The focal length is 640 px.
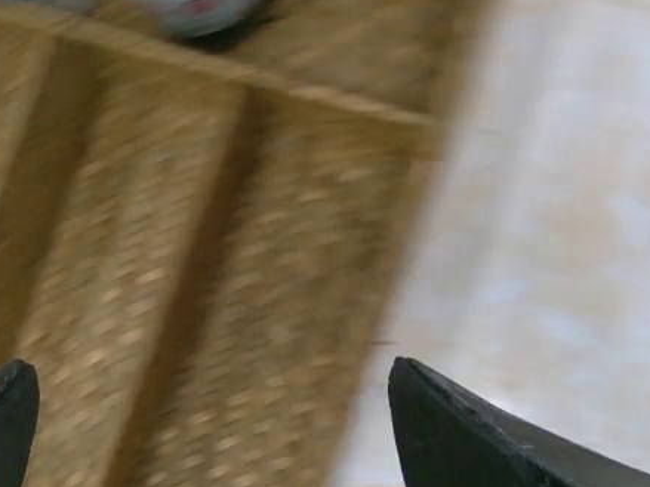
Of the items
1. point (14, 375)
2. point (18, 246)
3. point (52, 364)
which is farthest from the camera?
point (52, 364)

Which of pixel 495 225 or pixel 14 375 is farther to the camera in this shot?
pixel 495 225

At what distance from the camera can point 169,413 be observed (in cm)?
30.0

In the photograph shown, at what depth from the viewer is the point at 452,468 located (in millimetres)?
111

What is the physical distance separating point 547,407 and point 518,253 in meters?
0.069

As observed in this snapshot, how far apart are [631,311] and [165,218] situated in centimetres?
21.7

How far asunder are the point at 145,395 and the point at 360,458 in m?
0.103

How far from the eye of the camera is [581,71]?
313mm

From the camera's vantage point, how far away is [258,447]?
297mm

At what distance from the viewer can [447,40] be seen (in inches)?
12.41

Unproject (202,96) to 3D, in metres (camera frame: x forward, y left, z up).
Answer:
(0.303, 0.059, 0.069)

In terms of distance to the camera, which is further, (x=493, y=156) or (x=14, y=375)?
(x=493, y=156)

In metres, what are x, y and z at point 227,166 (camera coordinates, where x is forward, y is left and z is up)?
(0.271, 0.042, 0.033)

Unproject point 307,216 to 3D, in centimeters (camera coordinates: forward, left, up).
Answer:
(31.0, 1.0, 1.2)

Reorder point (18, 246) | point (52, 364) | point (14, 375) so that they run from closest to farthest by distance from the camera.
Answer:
point (14, 375) → point (18, 246) → point (52, 364)

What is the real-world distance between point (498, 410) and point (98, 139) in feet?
0.862

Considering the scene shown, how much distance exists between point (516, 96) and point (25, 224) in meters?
0.234

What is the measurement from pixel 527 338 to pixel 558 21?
0.477 feet

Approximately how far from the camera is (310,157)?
0.312 meters

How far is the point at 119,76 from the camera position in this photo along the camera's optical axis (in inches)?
12.50

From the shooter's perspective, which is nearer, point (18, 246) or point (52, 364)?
point (18, 246)

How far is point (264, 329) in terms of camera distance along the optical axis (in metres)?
0.304

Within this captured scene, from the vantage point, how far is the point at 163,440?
0.299m
